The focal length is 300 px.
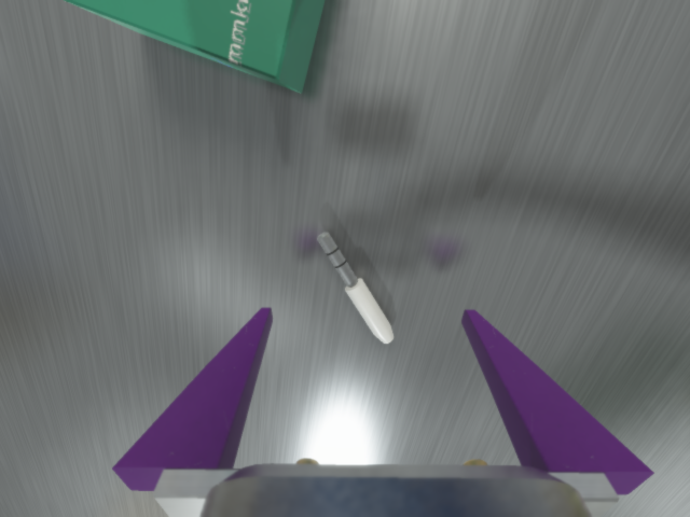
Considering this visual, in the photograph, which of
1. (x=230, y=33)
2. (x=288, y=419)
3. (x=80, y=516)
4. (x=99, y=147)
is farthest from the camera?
(x=80, y=516)

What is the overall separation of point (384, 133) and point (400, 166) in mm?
16

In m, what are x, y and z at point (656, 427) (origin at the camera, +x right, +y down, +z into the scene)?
(0.179, 0.097, 0.175)

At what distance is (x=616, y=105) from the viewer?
0.387 ft

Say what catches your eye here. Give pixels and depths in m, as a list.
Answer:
- plug (358, 291): 0.147 m

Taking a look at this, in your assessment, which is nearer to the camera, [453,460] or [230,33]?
[230,33]

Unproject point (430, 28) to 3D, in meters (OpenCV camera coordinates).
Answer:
(0.032, -0.086, 0.114)

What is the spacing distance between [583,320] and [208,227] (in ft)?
0.64

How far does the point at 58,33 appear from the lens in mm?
126

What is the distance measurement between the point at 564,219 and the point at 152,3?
0.561 feet

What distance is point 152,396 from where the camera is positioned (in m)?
0.20

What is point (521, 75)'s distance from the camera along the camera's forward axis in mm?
117

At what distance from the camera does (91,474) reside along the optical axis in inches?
9.50

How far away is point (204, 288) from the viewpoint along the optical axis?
6.54 inches

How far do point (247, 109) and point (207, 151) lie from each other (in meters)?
0.03

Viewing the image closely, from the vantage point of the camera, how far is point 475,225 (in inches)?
5.53

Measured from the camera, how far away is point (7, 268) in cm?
17.3

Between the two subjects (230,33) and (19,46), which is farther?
(19,46)
